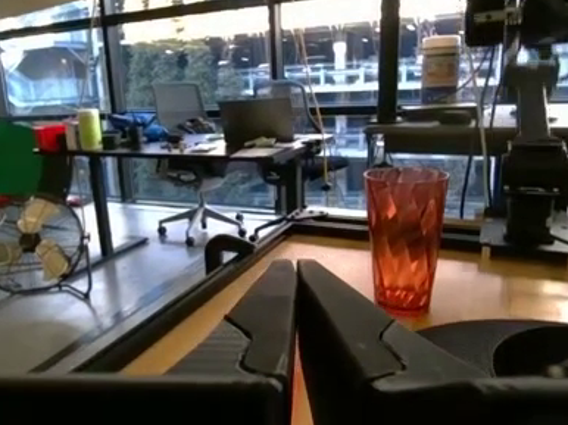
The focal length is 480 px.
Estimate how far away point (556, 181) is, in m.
0.646
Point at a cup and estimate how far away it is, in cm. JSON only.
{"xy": [406, 190], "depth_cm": 52.2}
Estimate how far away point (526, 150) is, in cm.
66.1
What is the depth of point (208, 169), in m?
3.510
